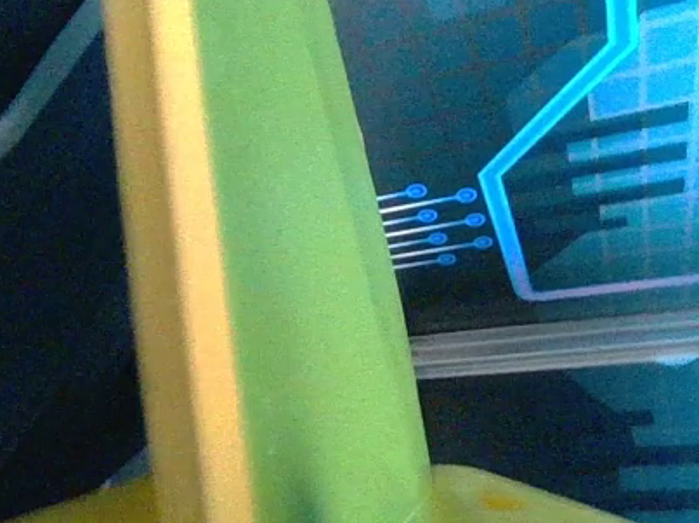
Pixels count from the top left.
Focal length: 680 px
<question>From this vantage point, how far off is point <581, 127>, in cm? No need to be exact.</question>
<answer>51 centimetres</answer>
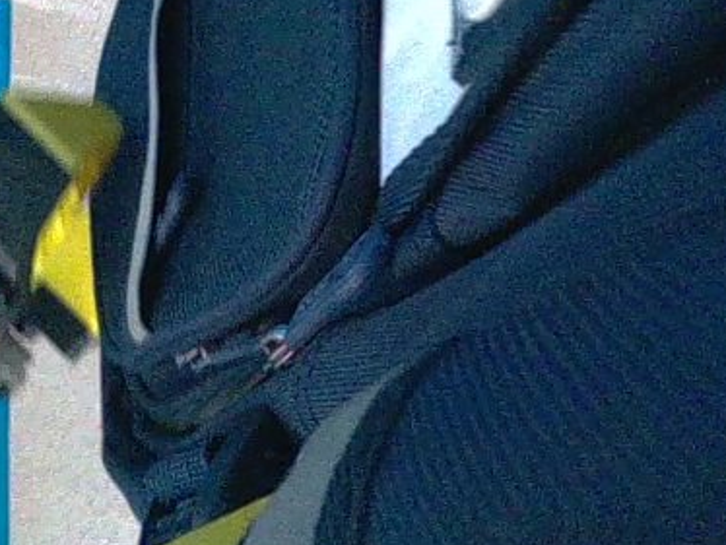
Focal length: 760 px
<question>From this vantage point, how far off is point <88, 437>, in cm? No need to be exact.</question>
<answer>52 centimetres</answer>
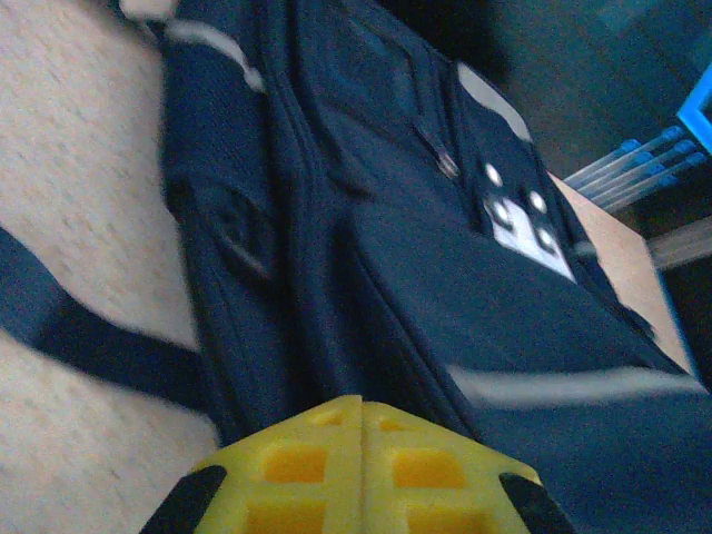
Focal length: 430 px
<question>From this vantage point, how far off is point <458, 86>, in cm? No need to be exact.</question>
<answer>32 centimetres</answer>
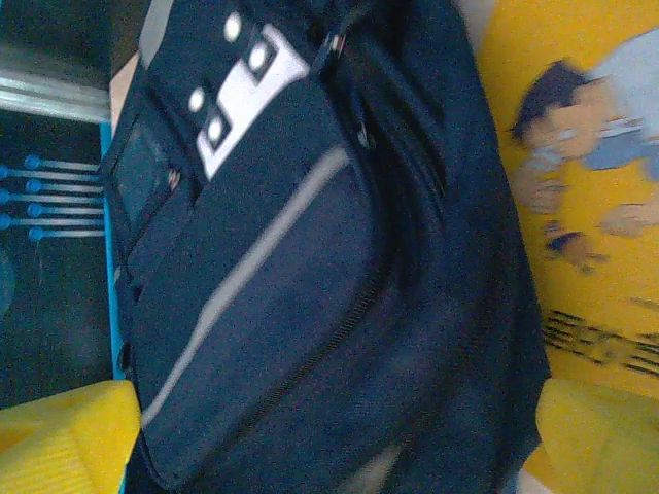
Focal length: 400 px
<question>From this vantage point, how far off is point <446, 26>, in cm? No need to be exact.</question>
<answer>16 centimetres</answer>
